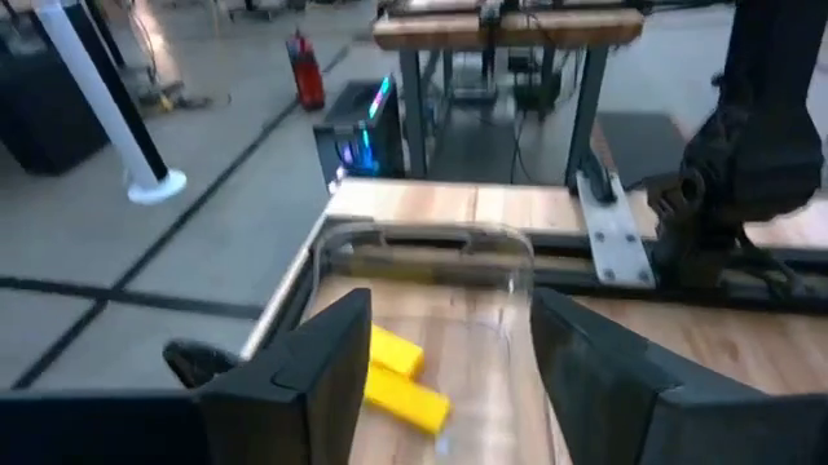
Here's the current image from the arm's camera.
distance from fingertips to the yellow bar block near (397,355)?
approx. 0.25 meters

